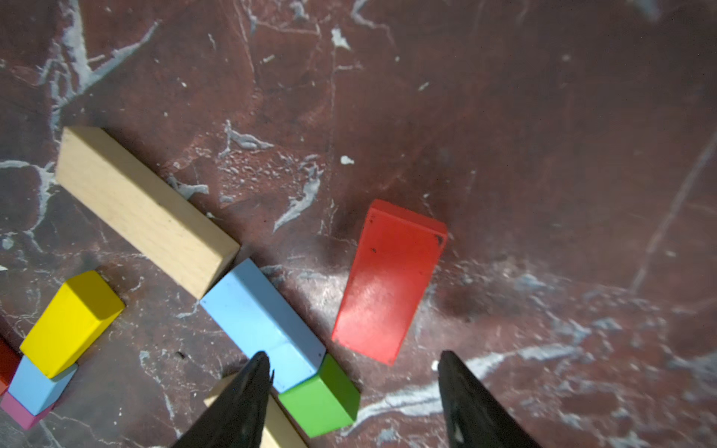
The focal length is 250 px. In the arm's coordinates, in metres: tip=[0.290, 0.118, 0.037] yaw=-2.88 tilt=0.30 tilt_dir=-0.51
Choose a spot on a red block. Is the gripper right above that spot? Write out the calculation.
Red block: at (388, 283)
Where the gripper would land: (361, 337)
Gap right in the picture ≈ 0.010 m
Gap up in the picture ≈ 0.026 m
Picture right, in the arm's axes = (cos(yaw), sin(yaw)) = (cos(-2.88), sin(-2.88)) = (-0.966, -0.259)
Picture up, in the arm's axes = (-sin(yaw), cos(yaw)) = (0.259, -0.966)
Move = gap right × picture right + gap up × picture up = 0.010 × (-0.966, -0.259) + 0.026 × (0.259, -0.966) = (-0.003, -0.028) m
New position = tip + move = (0.290, 0.118) + (-0.003, -0.028) = (0.287, 0.090) m
Length of the move = √((-0.003)² + (-0.028)²) = 0.028 m
Lined up (within 0.02 m)? 0.028 ≥ 0.02, so no
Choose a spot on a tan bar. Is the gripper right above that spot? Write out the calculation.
Tan bar: at (143, 210)
Where the gripper would land: (361, 337)
Gap right in the picture ≈ -0.102 m
Gap up in the picture ≈ 0.047 m
Picture right, in the arm's axes = (cos(yaw), sin(yaw)) = (cos(-2.88), sin(-2.88)) = (-0.966, -0.259)
Picture up, in the arm's axes = (-sin(yaw), cos(yaw)) = (0.259, -0.966)
Move = gap right × picture right + gap up × picture up = -0.102 × (-0.966, -0.259) + 0.047 × (0.259, -0.966) = (0.111, -0.019) m
New position = tip + move = (0.290, 0.118) + (0.111, -0.019) = (0.401, 0.099) m
Length of the move = √(0.111² + (-0.019)²) = 0.113 m
Lined up (within 0.02 m)? 0.113 ≥ 0.02, so no
